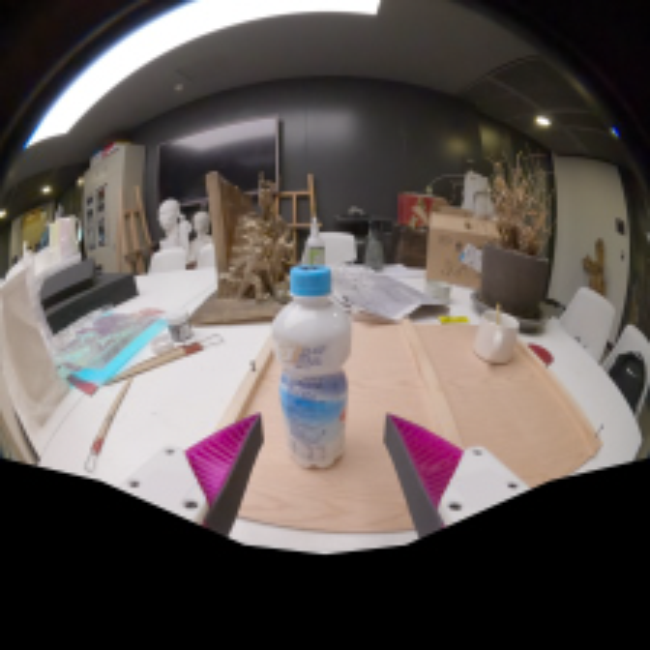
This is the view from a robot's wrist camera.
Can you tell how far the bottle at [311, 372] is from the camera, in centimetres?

19.0

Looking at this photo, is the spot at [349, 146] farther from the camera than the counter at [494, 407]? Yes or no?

yes

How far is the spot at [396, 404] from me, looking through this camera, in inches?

13.2

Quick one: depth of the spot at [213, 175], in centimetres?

54.1

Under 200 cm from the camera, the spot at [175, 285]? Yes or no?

yes

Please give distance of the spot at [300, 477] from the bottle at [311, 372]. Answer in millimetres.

134

